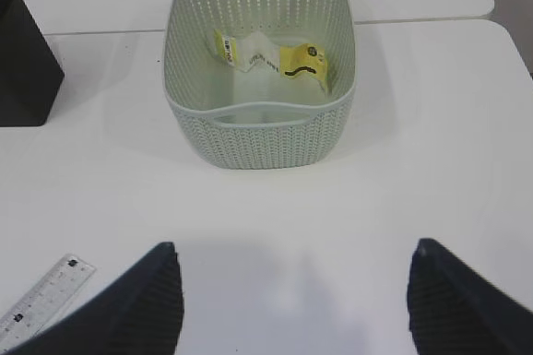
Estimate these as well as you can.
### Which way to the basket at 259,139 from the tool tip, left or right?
Left

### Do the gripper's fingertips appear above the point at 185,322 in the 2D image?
Yes

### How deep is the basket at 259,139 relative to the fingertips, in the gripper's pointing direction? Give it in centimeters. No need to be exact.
~23 cm

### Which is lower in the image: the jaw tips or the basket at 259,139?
The jaw tips

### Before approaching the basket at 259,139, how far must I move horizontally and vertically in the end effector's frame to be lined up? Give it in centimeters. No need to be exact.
Left by 2 cm and down by 6 cm

